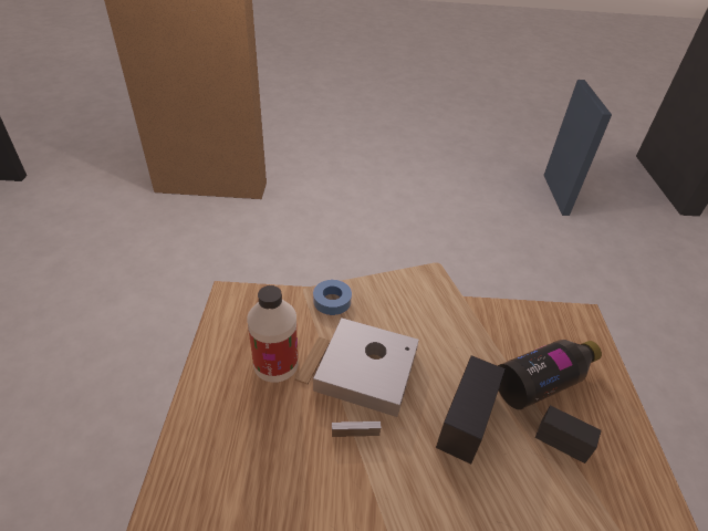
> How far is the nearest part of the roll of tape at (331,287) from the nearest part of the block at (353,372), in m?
0.034
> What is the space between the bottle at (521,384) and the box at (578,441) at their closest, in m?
0.015
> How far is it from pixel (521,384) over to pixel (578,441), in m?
0.093
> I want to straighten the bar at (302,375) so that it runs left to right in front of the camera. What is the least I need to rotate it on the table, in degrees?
69
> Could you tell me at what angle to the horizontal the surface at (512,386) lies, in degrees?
90
